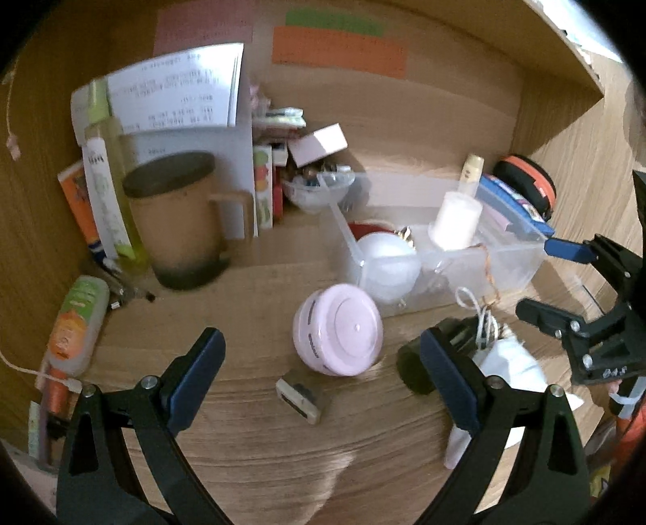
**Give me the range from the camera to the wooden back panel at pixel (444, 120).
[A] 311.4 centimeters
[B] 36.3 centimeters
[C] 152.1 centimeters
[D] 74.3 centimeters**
[B]

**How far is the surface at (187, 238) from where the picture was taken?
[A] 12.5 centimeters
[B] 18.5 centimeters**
[B]

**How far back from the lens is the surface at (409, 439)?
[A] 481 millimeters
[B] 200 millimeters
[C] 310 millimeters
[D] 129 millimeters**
[D]

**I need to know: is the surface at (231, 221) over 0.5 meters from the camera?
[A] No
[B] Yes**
[A]

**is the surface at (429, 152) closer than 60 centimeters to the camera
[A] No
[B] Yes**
[B]

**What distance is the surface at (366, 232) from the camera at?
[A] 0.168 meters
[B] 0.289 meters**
[B]

